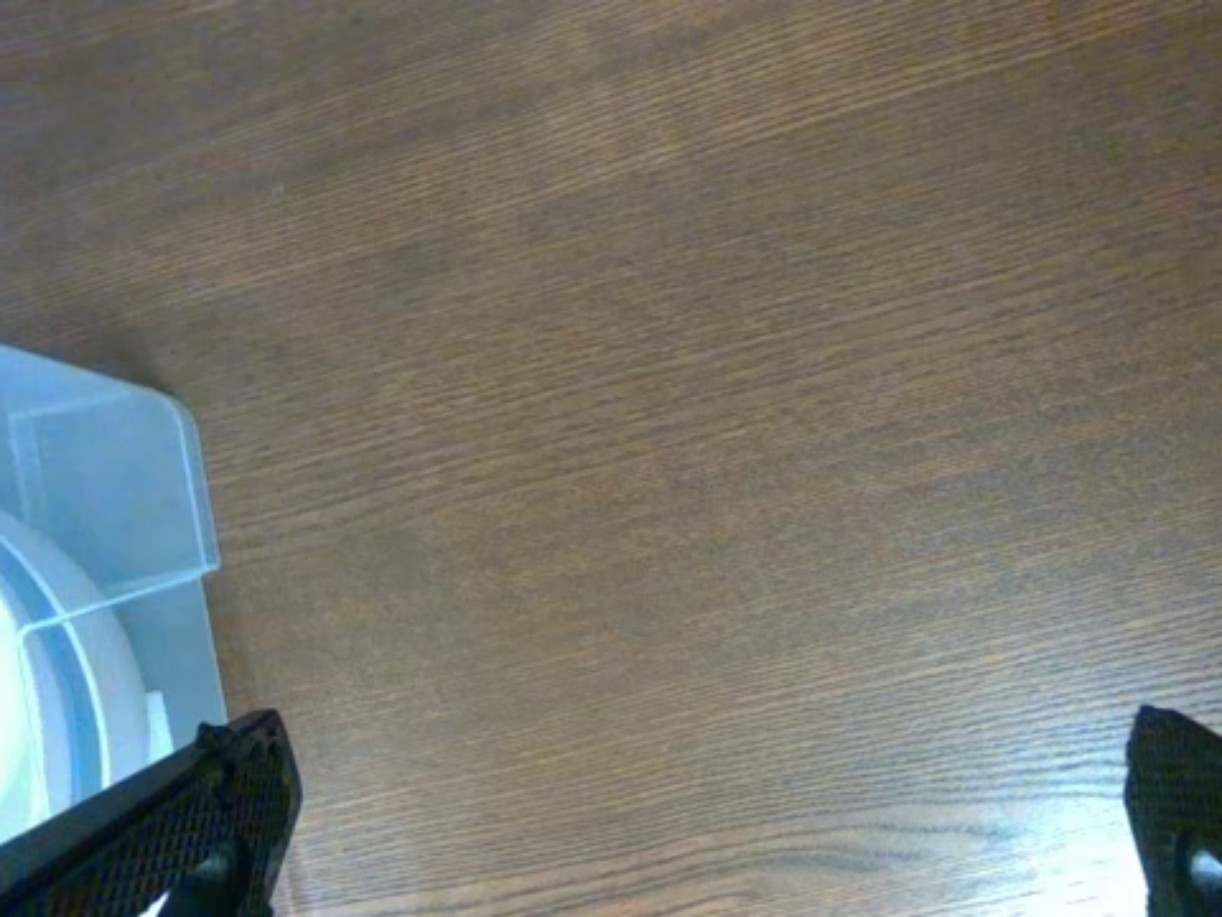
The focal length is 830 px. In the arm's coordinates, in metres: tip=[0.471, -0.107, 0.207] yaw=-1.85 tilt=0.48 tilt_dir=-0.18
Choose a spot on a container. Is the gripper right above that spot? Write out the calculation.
Container: pixel (52, 548)
Going straight down, the gripper lands at: (723, 577)
Error right in the picture ~ -0.241 m
Error up in the picture ~ 0.009 m
Picture right, in the arm's axes = (cos(yaw), sin(yaw)) = (cos(-1.85), sin(-1.85)) = (-0.276, -0.961)
Picture up, in the arm's axes = (-sin(yaw), cos(yaw)) = (0.961, -0.276)
Move = error right * picture right + error up * picture up = -0.241 * (-0.276, -0.961) + 0.009 * (0.961, -0.276) = (0.075, 0.229) m
Target = tip + move = (0.471, -0.107) + (0.075, 0.229) = (0.546, 0.122) m
Length of the move = sqrt(0.075**2 + 0.229**2) = 0.241 m
Lined up (within 0.02 m)? 0.241 >= 0.02, so no
